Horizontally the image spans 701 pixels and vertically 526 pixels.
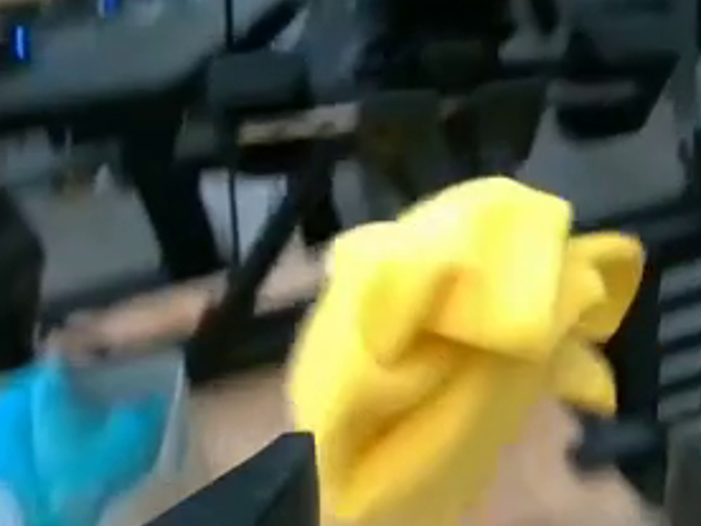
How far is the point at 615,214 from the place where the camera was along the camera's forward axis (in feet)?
2.278

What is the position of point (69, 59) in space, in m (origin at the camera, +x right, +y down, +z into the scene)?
(-0.346, -0.250, 1.086)

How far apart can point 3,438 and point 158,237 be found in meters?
0.635

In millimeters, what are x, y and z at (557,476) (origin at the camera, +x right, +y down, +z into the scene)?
(119, 123, 457)

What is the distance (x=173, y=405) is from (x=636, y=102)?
28.2cm

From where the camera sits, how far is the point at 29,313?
1.943 ft

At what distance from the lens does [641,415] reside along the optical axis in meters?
0.707

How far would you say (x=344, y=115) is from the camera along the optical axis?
0.338 metres

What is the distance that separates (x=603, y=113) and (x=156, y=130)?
713 mm

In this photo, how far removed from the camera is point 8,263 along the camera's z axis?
0.565 metres

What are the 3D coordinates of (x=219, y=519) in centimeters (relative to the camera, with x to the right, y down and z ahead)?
(-1.2, 2.4, 7.8)

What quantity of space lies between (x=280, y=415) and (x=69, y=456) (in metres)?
0.166

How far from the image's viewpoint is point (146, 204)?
3.399 feet

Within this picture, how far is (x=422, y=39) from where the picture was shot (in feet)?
1.078

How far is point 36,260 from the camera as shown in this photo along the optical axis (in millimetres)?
589

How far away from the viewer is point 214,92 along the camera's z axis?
0.332 m
